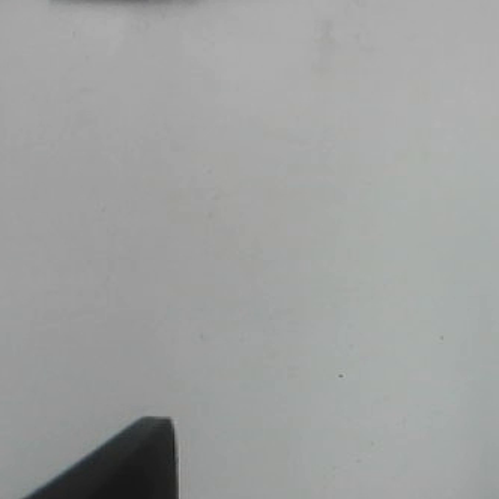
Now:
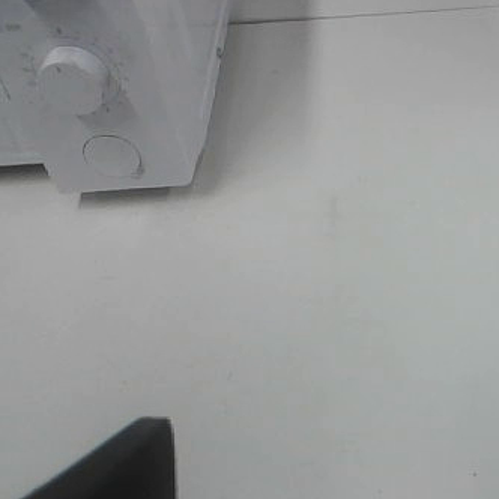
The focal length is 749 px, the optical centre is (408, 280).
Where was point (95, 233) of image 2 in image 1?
[70, 35]
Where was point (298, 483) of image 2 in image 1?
[277, 330]
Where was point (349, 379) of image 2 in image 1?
[332, 231]
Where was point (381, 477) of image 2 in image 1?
[356, 332]
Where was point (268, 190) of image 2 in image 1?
[258, 3]
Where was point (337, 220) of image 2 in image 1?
[331, 49]
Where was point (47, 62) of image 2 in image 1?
out of view
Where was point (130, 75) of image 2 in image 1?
out of view
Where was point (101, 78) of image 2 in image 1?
out of view
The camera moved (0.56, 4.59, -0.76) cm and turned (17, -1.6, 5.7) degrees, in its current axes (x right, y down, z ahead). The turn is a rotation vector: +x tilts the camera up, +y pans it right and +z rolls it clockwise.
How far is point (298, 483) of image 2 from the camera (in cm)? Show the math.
In image 1: (277, 330)
Lens distortion: small
Without the rotation = (277, 330) rotated by (-17, 1.6, -5.7) degrees = (308, 577)
Disparity in y = 577 - 483 = 94 px
Pixels from centre = 577 - 280 = 297 px
Depth = (focal length · move down - pixels from centre · move ahead) / disparity = (749 · 4.59 - 297 · (-0.76)) / 94 = (3437.91 - (-225.72)) / 94 = 3663.63 / 94 = 39.0 cm
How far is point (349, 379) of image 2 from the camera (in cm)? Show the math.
In image 1: (332, 231)
Lens distortion: small
Without the rotation = (332, 231) rotated by (-17, 1.6, -5.7) degrees = (358, 463)
Disparity in y = 463 - 379 = 84 px
Pixels from centre = 463 - 280 = 183 px
Depth = (focal length · move down - pixels from centre · move ahead) / disparity = (749 · 4.59 - 183 · (-0.76)) / 84 = (3437.91 - (-139.08)) / 84 = 3576.99 / 84 = 42.6 cm
